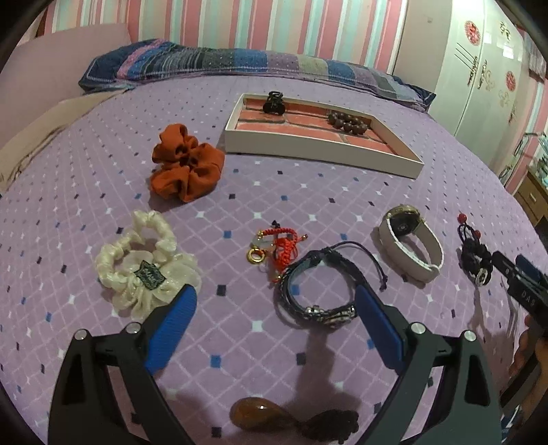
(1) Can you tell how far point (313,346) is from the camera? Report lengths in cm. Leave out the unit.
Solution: 12.2
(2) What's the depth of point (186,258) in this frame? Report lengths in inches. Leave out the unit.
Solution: 5.6
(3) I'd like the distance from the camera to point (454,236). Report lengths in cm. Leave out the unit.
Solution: 21.6
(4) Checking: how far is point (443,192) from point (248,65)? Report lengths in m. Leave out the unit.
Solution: 0.998
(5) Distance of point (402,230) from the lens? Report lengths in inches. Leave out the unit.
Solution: 7.6
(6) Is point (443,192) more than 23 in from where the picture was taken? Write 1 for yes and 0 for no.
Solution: 0
